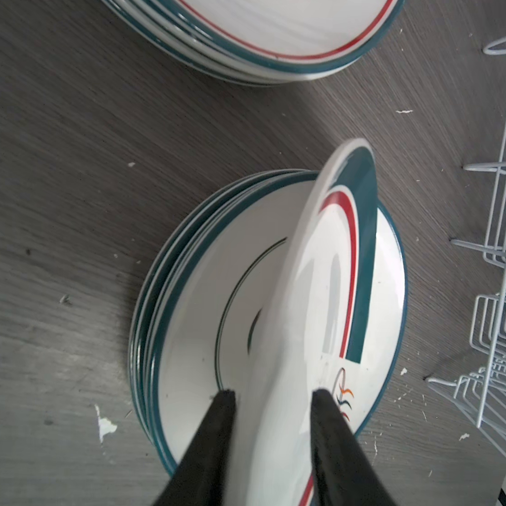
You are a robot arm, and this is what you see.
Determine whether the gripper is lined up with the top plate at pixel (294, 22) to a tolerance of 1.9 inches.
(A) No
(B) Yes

(A) No

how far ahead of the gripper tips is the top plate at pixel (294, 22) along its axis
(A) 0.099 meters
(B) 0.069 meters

(A) 0.099 meters

